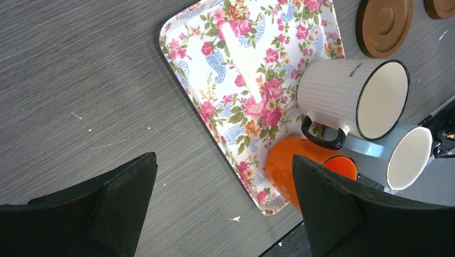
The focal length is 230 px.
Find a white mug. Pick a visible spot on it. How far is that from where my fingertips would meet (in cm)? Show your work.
Where the fingertips would meet: pixel (223, 157), depth ~ 14.9 cm
White mug: pixel (353, 93), depth ~ 23.2 cm
Forward = object depth - fingertip depth = 23.2 - 14.9 = 8.3 cm
Right of the fingertips ~ 12.9 cm
Down from the fingertips ~ -5.5 cm
Total distance = sqrt(forward**2 + right**2 + down**2) = sqrt(8.3**2 + 12.9**2 + (-5.5)**2) = 16.3 cm
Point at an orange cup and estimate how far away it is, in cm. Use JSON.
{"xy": [294, 145], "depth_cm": 29.7}
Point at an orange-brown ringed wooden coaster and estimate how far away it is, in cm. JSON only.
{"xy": [384, 15], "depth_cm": 33.8}
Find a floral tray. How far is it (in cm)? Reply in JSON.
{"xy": [248, 123], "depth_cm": 29.7}
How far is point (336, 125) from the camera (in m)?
0.266
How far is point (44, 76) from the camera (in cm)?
20.0
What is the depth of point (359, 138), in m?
0.257
